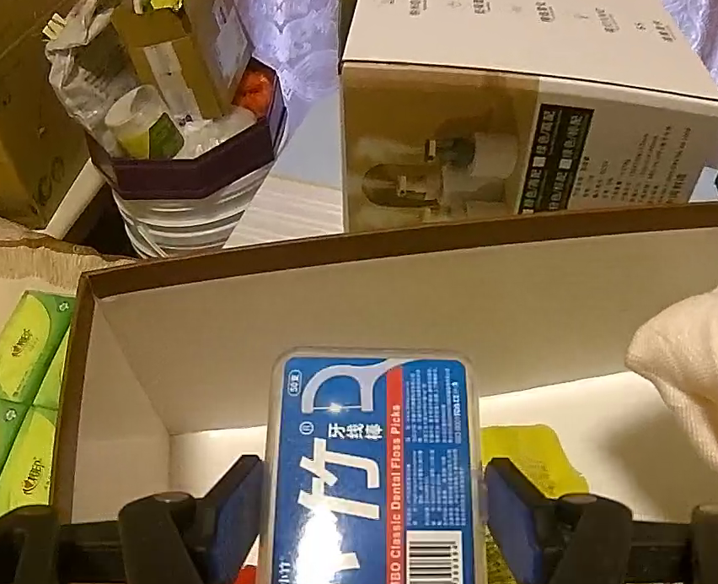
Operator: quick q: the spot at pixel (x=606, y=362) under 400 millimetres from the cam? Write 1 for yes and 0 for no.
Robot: 1
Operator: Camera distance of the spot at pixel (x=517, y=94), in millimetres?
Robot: 260 millimetres.
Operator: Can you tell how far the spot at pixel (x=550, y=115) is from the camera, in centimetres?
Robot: 26.5 centimetres.
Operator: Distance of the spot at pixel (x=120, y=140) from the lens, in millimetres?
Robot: 797 millimetres.
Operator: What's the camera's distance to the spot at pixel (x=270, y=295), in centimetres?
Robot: 22.3 centimetres.
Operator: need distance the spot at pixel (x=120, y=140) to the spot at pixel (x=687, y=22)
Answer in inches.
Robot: 42.6 inches.
